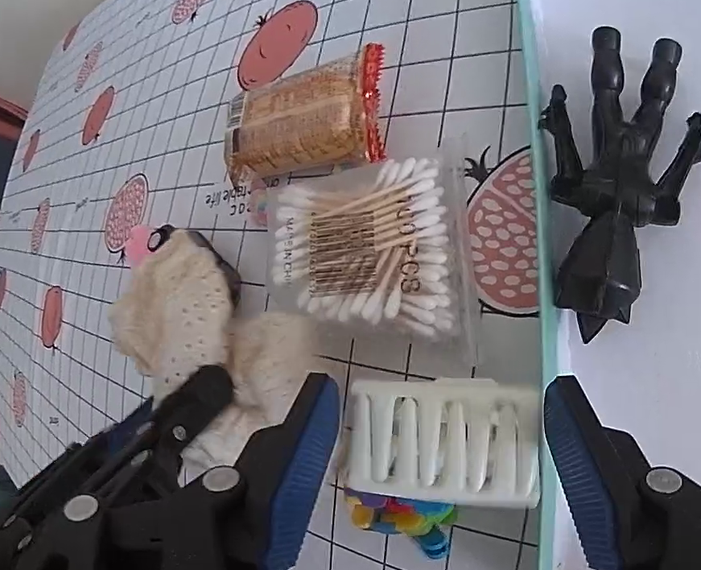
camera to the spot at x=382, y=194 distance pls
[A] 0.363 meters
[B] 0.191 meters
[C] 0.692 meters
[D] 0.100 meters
B
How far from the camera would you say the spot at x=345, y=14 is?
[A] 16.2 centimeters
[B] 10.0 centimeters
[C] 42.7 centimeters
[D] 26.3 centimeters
D
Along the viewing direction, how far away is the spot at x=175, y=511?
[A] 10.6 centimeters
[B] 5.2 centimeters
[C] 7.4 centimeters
C
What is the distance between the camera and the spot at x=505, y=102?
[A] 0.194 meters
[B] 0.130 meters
A
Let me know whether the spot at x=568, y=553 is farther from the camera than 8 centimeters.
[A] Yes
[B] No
A
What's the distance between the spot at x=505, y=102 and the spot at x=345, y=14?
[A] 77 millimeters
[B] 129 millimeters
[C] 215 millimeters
B
